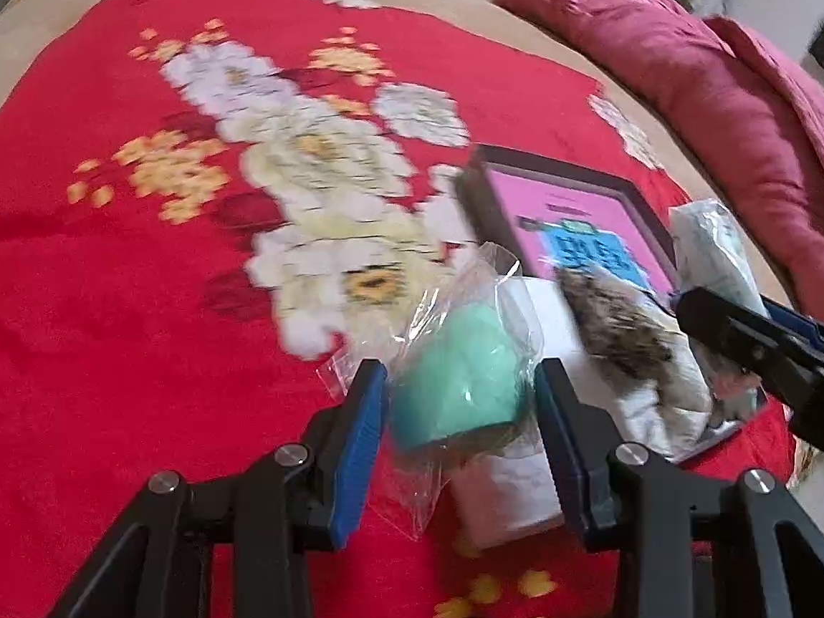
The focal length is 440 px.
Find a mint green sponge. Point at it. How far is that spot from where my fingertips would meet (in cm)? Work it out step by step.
Where the fingertips would meet: at (462, 371), depth ≈ 13.1 cm
Mint green sponge: at (461, 384), depth ≈ 10.4 cm
Ahead = object depth - fingertip depth = 10.4 - 13.1 = -2.7 cm
Right of the fingertips ≈ 0.0 cm
Down from the fingertips ≈ -0.4 cm
Distance = √(ahead² + right² + down²) = √((-2.7)² + 0.0² + (-0.4)²) = 2.7 cm
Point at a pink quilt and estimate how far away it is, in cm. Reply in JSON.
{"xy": [764, 129], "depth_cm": 68.4}
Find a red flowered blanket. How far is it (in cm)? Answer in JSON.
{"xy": [215, 178], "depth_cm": 27.4}
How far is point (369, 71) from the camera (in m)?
0.472
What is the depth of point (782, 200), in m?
0.633
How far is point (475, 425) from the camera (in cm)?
10.0
